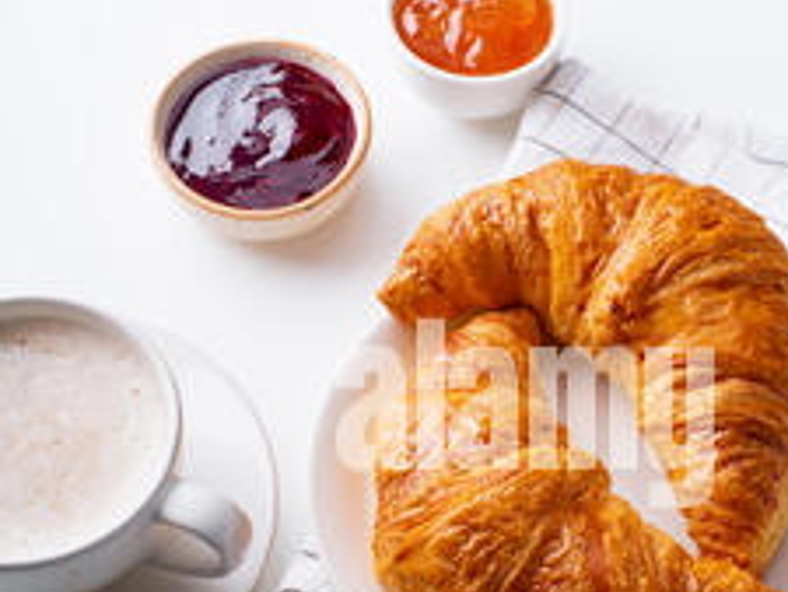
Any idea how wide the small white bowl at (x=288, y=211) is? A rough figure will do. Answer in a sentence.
For the small white bowl at (x=288, y=211), the width is 7 cm.

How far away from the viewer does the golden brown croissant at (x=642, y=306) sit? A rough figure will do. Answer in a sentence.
The photo places the golden brown croissant at (x=642, y=306) at a depth of 83 cm.

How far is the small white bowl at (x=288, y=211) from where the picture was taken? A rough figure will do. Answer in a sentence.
The z-distance from the camera to the small white bowl at (x=288, y=211) is 87 cm.

